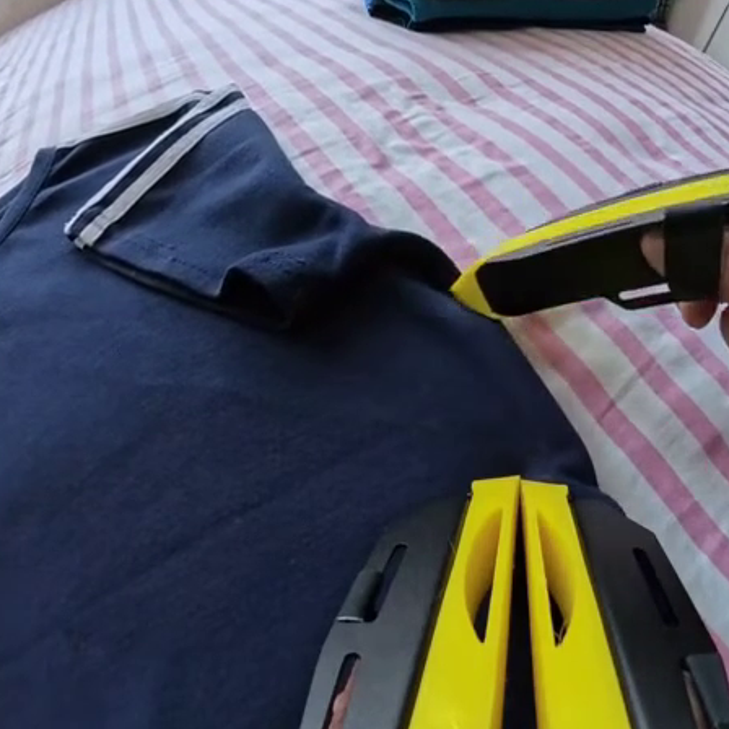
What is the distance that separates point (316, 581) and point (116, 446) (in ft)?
0.540

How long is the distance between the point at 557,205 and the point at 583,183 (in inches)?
2.20

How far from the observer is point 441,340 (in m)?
0.288

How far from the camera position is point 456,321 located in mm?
286

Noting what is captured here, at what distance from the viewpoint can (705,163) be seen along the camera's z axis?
0.446 m

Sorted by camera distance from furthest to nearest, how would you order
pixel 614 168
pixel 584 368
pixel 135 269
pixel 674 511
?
pixel 614 168 > pixel 135 269 > pixel 584 368 > pixel 674 511

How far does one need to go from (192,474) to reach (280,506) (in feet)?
0.202

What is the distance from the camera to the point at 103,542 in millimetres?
254

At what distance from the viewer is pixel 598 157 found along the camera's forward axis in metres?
0.442

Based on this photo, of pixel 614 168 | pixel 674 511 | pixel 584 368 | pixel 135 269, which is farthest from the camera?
pixel 614 168

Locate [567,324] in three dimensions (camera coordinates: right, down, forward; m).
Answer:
(0.147, -0.035, 0.322)

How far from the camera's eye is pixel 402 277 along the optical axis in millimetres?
317

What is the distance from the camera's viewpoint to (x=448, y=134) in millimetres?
470

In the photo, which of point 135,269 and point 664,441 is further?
point 135,269

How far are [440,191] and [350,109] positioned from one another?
0.187 m

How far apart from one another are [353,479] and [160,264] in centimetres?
23.8

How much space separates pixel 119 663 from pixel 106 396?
17.4 cm

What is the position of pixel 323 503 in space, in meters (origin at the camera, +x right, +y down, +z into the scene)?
(-0.025, 0.076, 0.255)

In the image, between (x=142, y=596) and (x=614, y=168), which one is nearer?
(x=142, y=596)

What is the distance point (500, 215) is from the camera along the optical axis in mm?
387

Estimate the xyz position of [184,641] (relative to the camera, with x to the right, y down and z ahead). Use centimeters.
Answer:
(-10.8, 14.0, 21.7)

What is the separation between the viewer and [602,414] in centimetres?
28.0

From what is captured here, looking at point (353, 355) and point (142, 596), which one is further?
point (353, 355)
